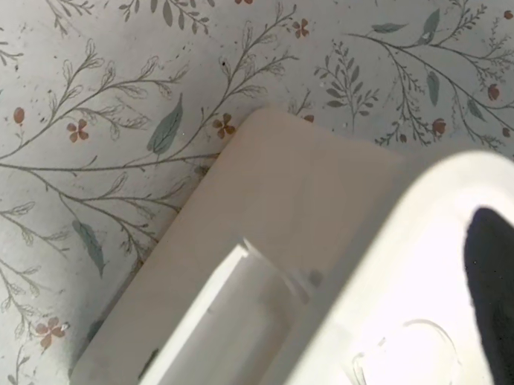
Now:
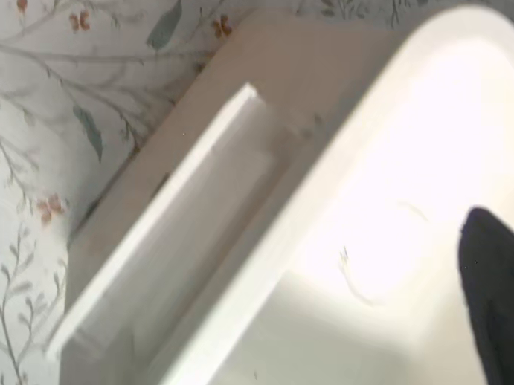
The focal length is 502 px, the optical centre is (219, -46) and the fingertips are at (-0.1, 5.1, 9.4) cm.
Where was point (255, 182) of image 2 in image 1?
[254, 346]
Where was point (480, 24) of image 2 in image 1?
[481, 168]
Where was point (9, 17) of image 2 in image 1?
[6, 131]
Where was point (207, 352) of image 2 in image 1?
out of view
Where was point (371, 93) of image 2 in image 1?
[368, 258]
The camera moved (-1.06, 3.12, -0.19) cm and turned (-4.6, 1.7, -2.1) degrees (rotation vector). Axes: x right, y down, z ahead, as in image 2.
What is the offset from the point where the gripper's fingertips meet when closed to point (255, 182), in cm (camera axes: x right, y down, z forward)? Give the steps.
In image 1: (254, 346)
Lens distortion: small
With the camera's turn undone = (254, 346) rotated by (4.6, -1.7, 2.1) degrees = (225, 285)
Parallax in y = 285 - 182 = 103 px
Pixels from centre = 285 - (-46) = 331 px
Depth = (focal length * move down - pixels from centre * move ahead) / parallax = (502 * 3.12 - 331 * (-0.19)) / 103 = (1566.24 - (-62.89)) / 103 = 1629.13 / 103 = 15.8 cm
Right of the camera ≈ 1.1 cm
Down from the camera ≈ 6.7 cm
From the fingertips = (right, down, depth) - fingertips = (1.1, 6.7, 15.8) - (-0.1, 5.1, 9.4) = (1.2, 1.6, 6.4) cm
Between the fingers? no
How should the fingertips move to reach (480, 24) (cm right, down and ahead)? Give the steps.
In image 1: (481, 168)
Lens distortion: small
With the camera's turn undone = (481, 168) rotated by (4.6, -1.7, 2.1) degrees = (448, 128)
Parallax in y = 128 - 24 = 104 px
Pixels from centre = 128 - (-46) = 174 px
Depth = (focal length * move down - pixels from centre * move ahead) / parallax = (502 * 3.12 - 174 * (-0.19)) / 104 = (1566.24 - (-33.06)) / 104 = 1599.3 / 104 = 15.4 cm
Right of the camera = (x - centre x) * depth / focal length = (480 - 219) * 15.4 / 502 = 8.0 cm
Down from the camera = (y - centre y) * depth / focal length = (24 - (-46)) * 15.4 / 502 = 2.1 cm
From the fingertips = (right, down, depth) - fingertips = (8.0, 2.1, 15.4) - (-0.1, 5.1, 9.4) = (8.1, -3.0, 6.0) cm
Between the fingers? no
